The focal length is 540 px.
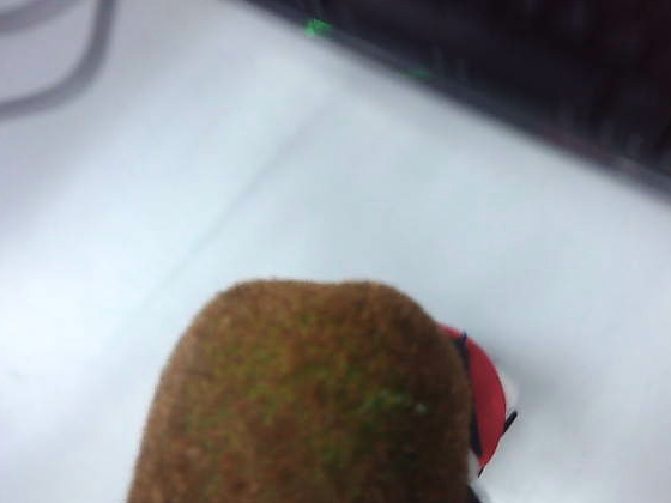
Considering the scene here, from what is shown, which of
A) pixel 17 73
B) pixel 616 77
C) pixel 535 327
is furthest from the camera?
pixel 17 73

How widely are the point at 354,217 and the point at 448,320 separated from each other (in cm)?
5.8

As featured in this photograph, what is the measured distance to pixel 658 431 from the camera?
19.2 cm

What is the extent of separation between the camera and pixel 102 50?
0.899ft

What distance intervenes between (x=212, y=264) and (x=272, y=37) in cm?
10.9

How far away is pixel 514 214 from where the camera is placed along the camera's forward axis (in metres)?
0.22

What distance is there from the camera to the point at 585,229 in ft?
0.69

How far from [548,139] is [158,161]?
0.563 feet

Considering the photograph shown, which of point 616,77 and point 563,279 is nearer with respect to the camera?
point 616,77

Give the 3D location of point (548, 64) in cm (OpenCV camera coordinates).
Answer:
(7.4, -6.5, 18.9)

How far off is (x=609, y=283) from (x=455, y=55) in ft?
0.34

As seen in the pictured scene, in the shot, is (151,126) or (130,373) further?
(151,126)

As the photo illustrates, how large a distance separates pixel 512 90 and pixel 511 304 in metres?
0.08

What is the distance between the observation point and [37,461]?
9.33 inches

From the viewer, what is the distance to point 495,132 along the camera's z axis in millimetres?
227

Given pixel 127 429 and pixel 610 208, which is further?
pixel 127 429

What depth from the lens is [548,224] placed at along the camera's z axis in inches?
8.45

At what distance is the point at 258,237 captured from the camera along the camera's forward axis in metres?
0.24

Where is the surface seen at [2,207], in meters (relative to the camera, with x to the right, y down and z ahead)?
(-0.157, -0.021, 0.267)

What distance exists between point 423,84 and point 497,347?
0.12 m

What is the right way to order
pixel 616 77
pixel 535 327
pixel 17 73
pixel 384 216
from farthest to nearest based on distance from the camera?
pixel 17 73 > pixel 384 216 > pixel 535 327 > pixel 616 77

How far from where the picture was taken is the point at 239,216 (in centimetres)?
24.2

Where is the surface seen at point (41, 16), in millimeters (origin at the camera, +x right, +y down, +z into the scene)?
(-149, -120, 286)
